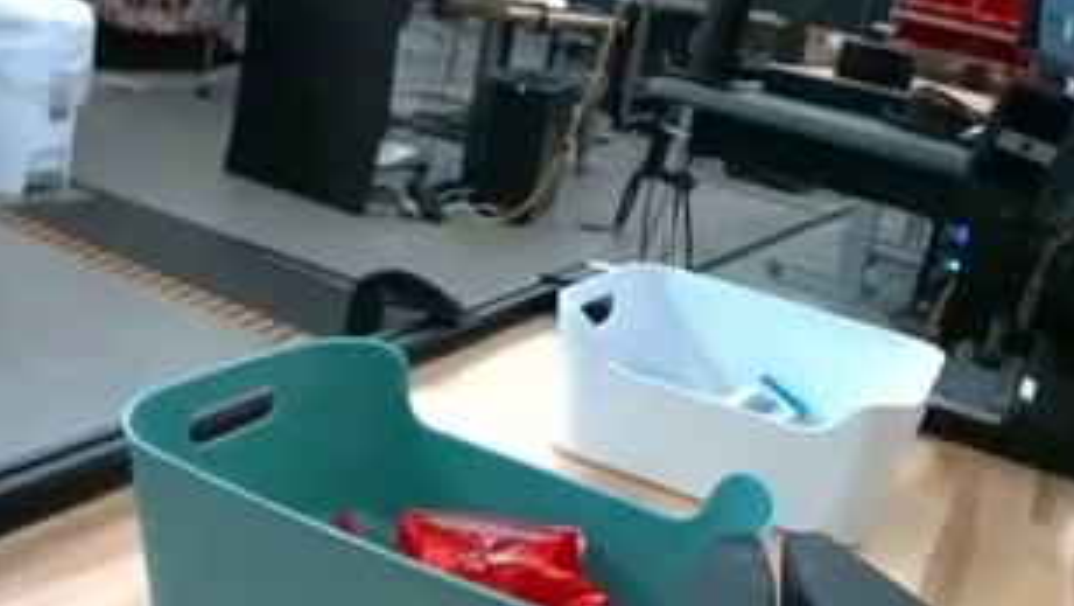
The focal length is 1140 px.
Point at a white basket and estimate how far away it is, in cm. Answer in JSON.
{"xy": [669, 338], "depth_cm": 69.6}
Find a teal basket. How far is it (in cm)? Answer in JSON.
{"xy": [281, 443], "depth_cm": 44.3}
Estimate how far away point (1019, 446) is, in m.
0.740
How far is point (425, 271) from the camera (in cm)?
383.4
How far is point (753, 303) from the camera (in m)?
0.683
